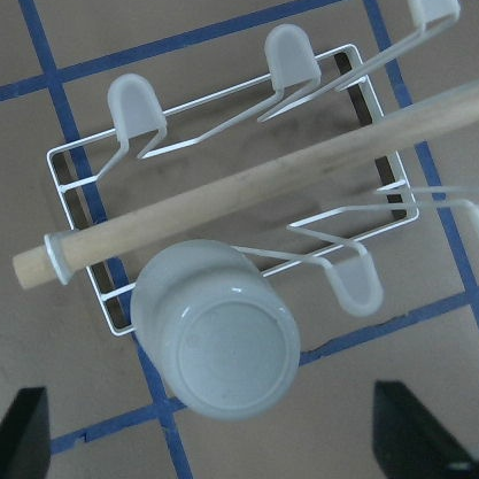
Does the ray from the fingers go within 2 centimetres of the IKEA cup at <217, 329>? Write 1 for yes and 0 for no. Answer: 1
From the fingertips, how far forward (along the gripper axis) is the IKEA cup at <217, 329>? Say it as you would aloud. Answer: Five centimetres
